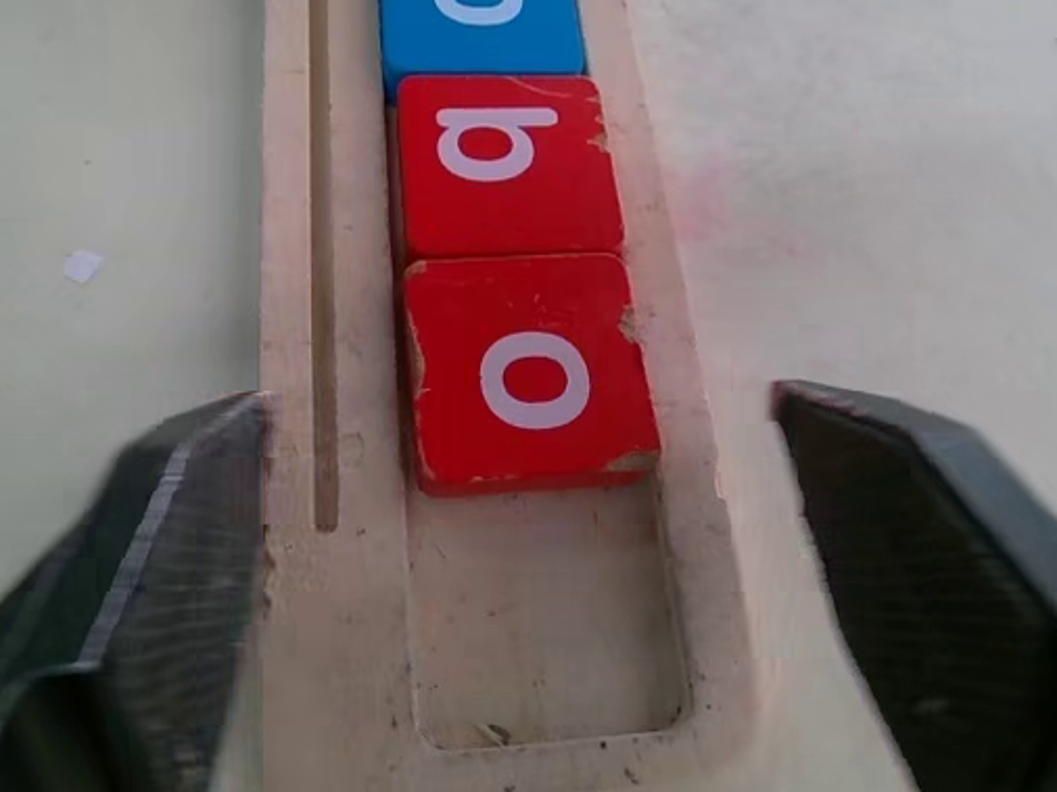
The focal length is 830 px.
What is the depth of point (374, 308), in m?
0.12
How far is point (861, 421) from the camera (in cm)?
8.2
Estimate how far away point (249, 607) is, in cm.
9.0
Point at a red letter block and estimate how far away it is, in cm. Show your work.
Position in the image: (531, 393)
Endpoints: (524, 257), (539, 486)
Apparent span = sqrt((539 - 524)**2 + (486 - 257)**2) = 229 px
Real span ~ 3.1 cm
Distance = focal length * real span / apparent span = 830 * 3.1 / 229 = 11.2 cm
